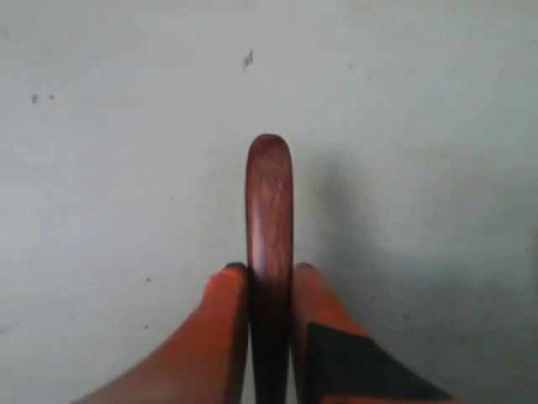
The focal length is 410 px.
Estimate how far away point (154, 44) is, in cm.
16.2
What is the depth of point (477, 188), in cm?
16.8
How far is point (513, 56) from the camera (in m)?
0.173
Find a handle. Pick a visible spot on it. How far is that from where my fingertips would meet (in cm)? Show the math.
Where the fingertips would meet: at (273, 293), depth ≈ 12.0 cm
Handle: at (270, 183), depth ≈ 10.5 cm
Ahead = object depth - fingertip depth = 10.5 - 12.0 = -1.5 cm
Right of the fingertips ≈ -0.1 cm
Down from the fingertips ≈ -3.2 cm
Distance = √(ahead² + right² + down²) = √((-1.5)² + (-0.1)² + (-3.2)²) = 3.5 cm
